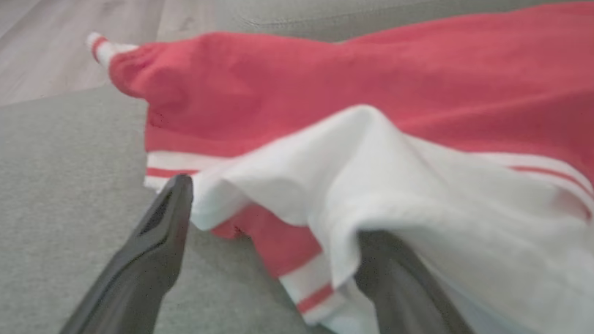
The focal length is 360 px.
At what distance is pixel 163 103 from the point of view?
0.435ft

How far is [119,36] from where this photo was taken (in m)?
1.29

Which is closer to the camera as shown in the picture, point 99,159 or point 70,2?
point 99,159

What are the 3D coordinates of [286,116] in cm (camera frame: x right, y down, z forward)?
(-0.4, -2.1, 14.6)

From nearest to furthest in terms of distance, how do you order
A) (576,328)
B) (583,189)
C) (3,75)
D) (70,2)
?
1. (576,328)
2. (583,189)
3. (3,75)
4. (70,2)

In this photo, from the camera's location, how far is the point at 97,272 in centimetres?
12.9

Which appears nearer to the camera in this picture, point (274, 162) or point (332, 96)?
point (274, 162)

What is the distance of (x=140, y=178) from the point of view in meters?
0.17

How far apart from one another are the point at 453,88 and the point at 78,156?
7.37 inches

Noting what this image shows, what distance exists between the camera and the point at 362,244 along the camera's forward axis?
0.08 metres

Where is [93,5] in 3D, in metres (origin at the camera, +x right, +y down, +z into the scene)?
(-0.985, -0.786, 1.605)

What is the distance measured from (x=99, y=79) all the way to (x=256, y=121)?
111.0 centimetres

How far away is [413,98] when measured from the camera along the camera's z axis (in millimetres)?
143

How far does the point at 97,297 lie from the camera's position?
0.06 metres

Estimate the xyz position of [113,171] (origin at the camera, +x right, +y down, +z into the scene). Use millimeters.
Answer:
(-92, 2, 172)

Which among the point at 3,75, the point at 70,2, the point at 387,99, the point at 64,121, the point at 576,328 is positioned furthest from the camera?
the point at 70,2

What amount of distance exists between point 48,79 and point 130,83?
1.22 metres

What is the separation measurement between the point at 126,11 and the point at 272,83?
1.69 meters

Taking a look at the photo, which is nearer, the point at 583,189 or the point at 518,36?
the point at 583,189

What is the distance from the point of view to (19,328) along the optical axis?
11.4 cm

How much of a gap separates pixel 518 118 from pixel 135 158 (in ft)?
0.55

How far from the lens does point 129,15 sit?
1.46 metres

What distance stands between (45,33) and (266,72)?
1.71m
